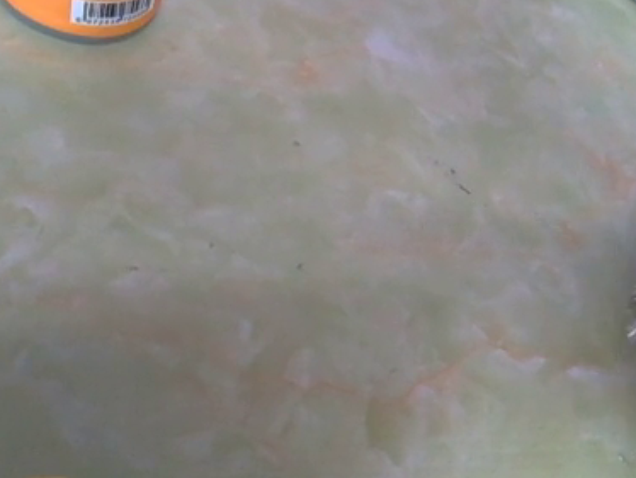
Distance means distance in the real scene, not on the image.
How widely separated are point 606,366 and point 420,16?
0.166m

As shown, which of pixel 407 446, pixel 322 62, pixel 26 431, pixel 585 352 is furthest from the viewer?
pixel 322 62

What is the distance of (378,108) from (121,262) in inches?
4.62

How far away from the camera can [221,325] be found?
0.635 feet

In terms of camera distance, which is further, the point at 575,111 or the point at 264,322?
the point at 575,111

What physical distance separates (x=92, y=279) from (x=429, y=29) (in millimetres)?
183

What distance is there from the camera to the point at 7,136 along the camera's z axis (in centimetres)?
19.7

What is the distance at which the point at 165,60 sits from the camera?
0.231 meters

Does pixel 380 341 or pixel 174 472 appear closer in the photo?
pixel 174 472

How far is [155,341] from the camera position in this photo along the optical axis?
185 millimetres

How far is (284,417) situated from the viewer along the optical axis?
18.7 cm

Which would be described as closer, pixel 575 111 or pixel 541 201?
pixel 541 201

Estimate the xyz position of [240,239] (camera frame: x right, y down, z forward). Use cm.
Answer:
(-2.4, 0.0, 20.9)

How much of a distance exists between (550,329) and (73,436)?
162mm

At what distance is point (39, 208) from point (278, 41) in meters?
0.111

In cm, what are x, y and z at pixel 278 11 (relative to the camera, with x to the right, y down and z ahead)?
(-1.5, -8.8, 26.2)

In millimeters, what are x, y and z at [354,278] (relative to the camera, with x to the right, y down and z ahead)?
(12, 13, 217)

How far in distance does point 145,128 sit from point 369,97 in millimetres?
88

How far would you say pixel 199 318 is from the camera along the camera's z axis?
7.55 inches

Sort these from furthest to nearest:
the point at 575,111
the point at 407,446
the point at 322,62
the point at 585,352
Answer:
1. the point at 575,111
2. the point at 322,62
3. the point at 585,352
4. the point at 407,446

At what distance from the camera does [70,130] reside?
0.676 ft

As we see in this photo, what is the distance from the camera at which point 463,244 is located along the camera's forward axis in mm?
241

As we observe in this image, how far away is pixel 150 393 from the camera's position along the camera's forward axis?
17.7cm
